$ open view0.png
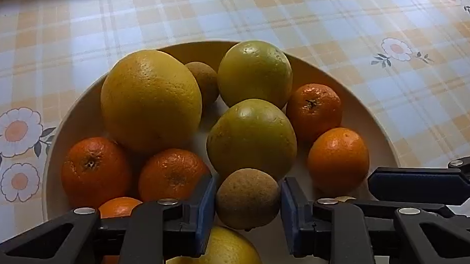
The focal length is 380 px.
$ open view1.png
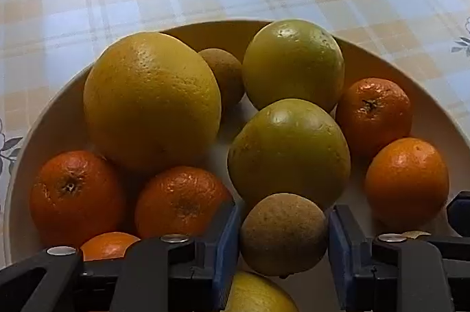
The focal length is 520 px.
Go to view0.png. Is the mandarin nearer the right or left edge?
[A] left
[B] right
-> B
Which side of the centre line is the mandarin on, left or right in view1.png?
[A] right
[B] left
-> A
